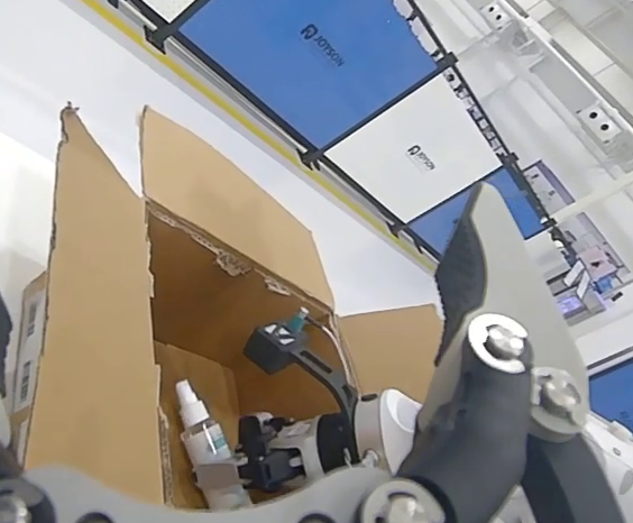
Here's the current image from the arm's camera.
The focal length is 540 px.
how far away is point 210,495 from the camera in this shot 506 millimetres
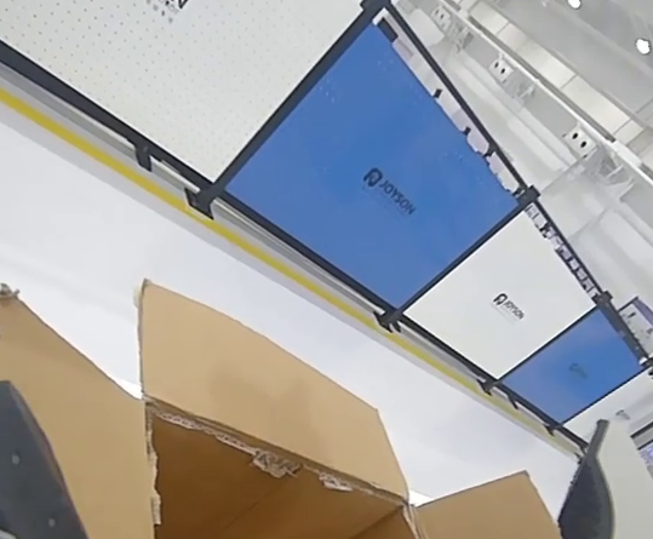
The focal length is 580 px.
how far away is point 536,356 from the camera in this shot 4239 millimetres
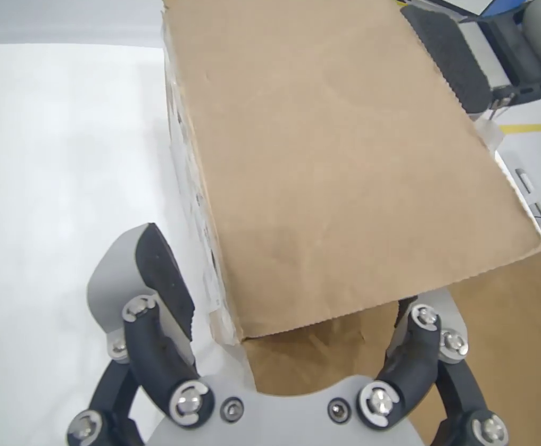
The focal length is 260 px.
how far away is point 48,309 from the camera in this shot 227 millimetres
